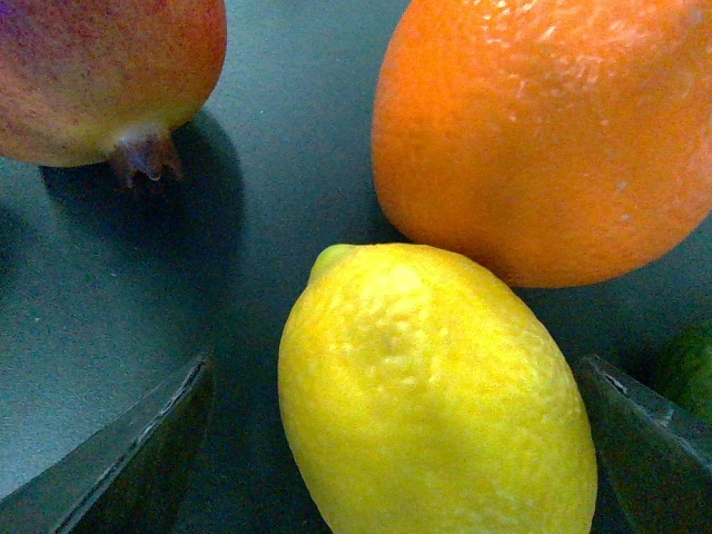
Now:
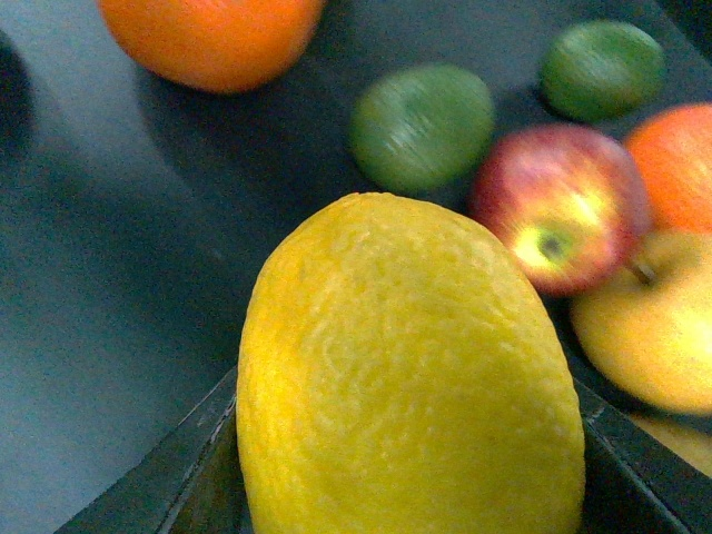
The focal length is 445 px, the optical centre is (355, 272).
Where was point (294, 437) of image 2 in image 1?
moved
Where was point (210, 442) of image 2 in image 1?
on the gripper
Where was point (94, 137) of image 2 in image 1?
hidden
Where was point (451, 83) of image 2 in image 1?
out of view
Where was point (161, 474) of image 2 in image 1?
on the gripper
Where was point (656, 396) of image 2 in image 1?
out of view
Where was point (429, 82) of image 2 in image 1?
out of view
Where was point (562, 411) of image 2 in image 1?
on the gripper
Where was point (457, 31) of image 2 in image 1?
out of view
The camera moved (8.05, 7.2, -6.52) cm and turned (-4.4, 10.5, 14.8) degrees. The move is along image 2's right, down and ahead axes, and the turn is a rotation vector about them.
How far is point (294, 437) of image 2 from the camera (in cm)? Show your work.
In image 1: it moved, so can't triangulate
Depth ~ 6.3 cm
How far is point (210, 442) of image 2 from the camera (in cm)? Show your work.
In image 1: it moves with the camera, so can't triangulate
Depth ~ 7.0 cm
